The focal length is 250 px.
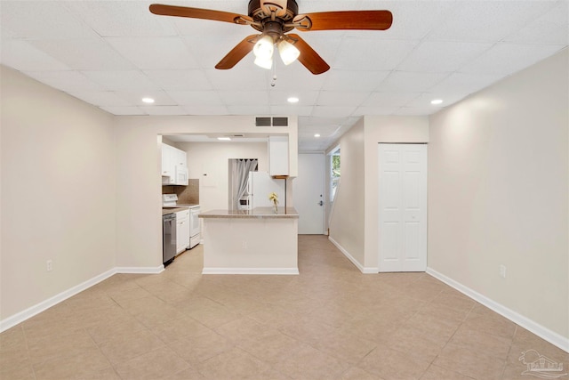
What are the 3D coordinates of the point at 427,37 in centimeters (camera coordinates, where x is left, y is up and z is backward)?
(-113, 121, -200)

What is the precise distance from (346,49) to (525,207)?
2346mm

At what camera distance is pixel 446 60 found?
7.74 ft

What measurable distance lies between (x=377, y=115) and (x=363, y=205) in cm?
147

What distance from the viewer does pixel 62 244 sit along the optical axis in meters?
3.12

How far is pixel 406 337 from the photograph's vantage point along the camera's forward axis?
7.61ft

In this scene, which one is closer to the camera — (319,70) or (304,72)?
(319,70)

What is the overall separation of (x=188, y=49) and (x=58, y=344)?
282 centimetres

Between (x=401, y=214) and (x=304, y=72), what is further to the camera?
(x=401, y=214)

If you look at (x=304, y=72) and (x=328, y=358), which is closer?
(x=328, y=358)

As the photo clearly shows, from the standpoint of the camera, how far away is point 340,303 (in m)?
3.04

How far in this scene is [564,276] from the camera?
7.15ft

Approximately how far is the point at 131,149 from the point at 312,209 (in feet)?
16.1

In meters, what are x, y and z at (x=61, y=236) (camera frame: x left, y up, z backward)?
(2.74, -0.57, -3.10)

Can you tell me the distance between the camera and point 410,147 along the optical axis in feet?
13.6

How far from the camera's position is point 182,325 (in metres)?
2.52

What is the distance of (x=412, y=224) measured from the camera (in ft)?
13.6

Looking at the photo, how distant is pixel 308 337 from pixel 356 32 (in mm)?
2611

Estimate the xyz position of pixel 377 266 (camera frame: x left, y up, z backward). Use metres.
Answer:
(-1.51, -1.25, -4.11)

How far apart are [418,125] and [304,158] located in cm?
381

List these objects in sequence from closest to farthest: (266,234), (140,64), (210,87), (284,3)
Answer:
(284,3), (140,64), (210,87), (266,234)

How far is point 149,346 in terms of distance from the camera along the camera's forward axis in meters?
2.18

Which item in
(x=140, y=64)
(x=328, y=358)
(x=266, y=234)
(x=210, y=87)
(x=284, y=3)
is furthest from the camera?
(x=266, y=234)
